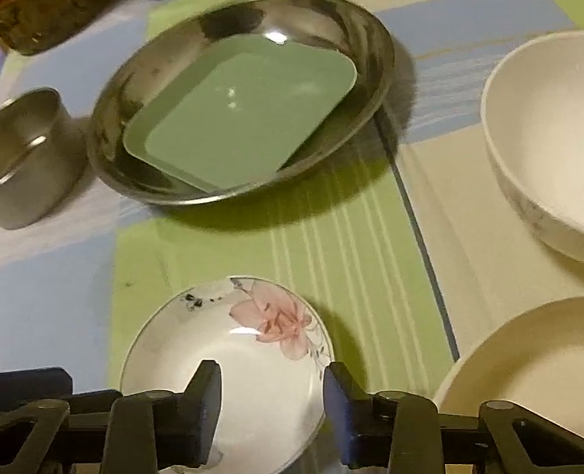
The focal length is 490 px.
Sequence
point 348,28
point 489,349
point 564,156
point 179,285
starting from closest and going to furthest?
1. point 489,349
2. point 564,156
3. point 179,285
4. point 348,28

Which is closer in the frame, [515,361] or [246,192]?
[515,361]

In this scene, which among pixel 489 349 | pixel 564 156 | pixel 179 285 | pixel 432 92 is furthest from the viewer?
pixel 432 92

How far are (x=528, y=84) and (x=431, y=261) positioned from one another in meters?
0.10

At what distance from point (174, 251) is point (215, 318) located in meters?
0.06

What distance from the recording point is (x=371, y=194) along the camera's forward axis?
0.895 ft

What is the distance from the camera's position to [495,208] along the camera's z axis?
24.2cm

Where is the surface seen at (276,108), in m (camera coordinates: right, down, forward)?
(-0.010, -0.088, 0.328)

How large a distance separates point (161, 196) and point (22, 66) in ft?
1.33

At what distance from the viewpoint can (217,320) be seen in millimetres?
243

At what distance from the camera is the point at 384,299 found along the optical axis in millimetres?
236

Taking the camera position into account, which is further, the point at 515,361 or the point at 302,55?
the point at 302,55

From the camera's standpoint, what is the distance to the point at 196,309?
24.3 cm

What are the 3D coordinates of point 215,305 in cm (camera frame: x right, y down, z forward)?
(-3.8, 3.4, 24.3)

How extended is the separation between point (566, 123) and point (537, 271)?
75 mm

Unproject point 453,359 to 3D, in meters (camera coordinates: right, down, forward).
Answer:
(0.073, 0.054, 0.210)

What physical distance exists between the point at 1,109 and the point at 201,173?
21.4 cm

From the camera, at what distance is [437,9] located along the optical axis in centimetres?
34.5

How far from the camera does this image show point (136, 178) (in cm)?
30.4

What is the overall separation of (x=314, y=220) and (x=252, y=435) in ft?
0.40

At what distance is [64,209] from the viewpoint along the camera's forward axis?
1.113ft

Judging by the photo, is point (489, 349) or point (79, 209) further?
point (79, 209)

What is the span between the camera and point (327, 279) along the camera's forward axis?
0.25 metres
